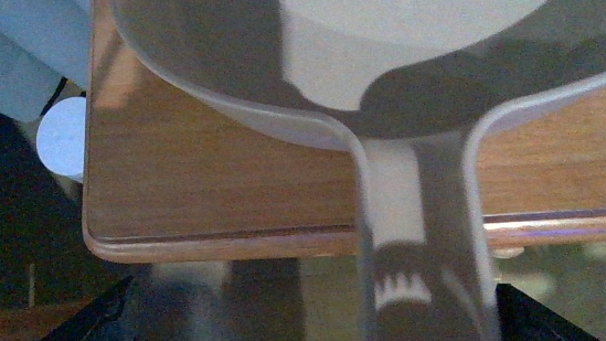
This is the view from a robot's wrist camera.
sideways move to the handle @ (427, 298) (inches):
0.9 to the right
